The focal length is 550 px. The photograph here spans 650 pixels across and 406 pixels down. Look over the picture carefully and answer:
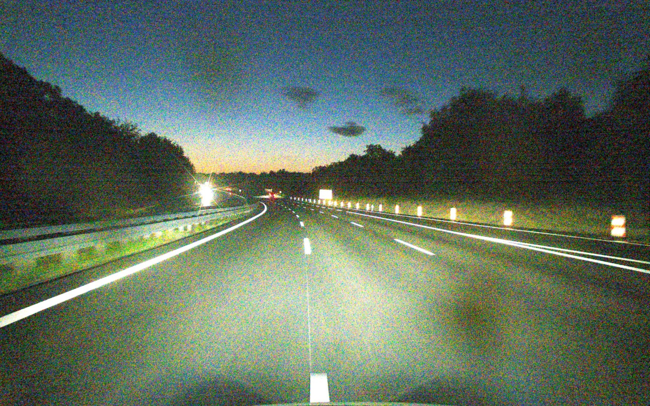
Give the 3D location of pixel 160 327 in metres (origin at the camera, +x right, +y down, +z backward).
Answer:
(-2.05, 1.48, -6.62)

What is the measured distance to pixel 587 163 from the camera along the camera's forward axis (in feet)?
110

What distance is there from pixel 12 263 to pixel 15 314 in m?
2.48

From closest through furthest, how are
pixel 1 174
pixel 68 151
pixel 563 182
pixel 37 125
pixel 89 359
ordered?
pixel 89 359 < pixel 563 182 < pixel 1 174 < pixel 37 125 < pixel 68 151

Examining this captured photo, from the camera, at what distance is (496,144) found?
43118 mm

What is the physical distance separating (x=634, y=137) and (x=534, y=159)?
517 inches

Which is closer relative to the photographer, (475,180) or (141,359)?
(141,359)

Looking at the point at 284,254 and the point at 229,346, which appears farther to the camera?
the point at 284,254

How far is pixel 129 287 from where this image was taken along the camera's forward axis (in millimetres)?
9835

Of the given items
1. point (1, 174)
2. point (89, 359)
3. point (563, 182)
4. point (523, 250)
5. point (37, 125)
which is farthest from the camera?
point (37, 125)

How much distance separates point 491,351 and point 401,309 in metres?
2.23

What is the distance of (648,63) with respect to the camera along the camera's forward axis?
29.8 m

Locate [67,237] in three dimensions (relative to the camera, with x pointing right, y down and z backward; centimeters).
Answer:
(-602, 81, -1254)

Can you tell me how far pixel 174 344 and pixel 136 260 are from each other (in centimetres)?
887

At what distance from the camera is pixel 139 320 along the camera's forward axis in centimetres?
704

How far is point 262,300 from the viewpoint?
854cm

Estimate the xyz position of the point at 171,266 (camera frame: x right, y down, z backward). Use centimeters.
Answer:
(-375, 150, -1293)

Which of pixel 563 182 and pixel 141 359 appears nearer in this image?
pixel 141 359

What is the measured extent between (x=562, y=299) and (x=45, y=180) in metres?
66.5

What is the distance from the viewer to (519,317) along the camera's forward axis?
747cm

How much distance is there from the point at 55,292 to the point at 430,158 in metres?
57.9

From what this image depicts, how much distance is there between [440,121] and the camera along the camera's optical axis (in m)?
63.3

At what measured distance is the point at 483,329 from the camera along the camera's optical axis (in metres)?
6.79
